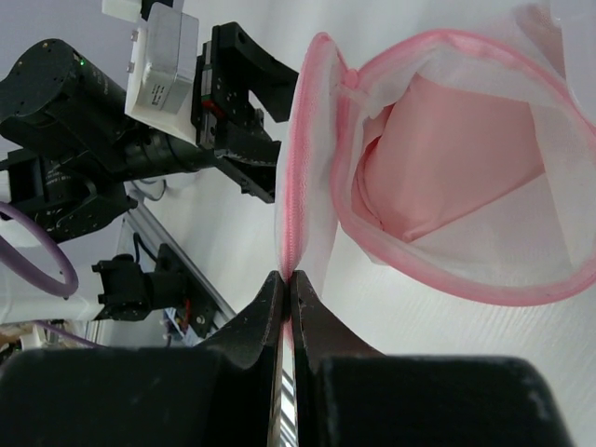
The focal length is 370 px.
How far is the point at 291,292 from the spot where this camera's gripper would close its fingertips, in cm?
3.1

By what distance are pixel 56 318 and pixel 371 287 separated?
0.401m

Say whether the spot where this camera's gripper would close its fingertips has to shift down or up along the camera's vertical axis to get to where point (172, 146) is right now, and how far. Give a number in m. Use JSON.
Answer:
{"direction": "up", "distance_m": 0.077}

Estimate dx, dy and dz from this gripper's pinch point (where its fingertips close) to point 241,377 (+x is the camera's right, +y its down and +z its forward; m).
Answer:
(-0.003, -0.003, -0.108)

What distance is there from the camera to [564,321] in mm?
245

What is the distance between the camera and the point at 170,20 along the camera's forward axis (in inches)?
7.27

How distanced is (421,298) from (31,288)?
43.2 centimetres

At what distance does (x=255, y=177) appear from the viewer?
0.859 feet

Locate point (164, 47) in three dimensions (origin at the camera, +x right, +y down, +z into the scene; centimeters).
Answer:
(-6.7, -9.0, 18.1)

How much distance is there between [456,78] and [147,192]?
547 mm

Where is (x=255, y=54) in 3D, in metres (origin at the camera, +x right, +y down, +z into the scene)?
(-0.030, -0.123, 0.259)

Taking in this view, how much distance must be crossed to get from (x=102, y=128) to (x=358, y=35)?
0.257m

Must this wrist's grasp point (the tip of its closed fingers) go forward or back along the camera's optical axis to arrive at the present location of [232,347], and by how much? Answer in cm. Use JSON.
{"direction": "back", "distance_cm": 7.6}

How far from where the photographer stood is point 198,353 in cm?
3.4

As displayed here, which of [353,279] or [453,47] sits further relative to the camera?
[353,279]

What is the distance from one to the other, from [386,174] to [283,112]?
0.102 meters

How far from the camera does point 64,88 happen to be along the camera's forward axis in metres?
0.212

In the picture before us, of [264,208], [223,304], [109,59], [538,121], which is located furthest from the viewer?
[109,59]

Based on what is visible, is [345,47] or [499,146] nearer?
[499,146]

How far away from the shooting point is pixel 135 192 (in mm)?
779

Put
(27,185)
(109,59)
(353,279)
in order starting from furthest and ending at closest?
(109,59), (353,279), (27,185)

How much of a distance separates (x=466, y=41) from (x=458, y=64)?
0.015 meters

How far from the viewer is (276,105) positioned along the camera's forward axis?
0.988 feet

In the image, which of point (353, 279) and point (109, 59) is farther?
point (109, 59)

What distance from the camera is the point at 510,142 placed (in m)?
0.251

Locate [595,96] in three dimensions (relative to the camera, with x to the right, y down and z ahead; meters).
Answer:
(0.126, -0.055, 0.152)

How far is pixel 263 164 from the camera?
0.804 ft
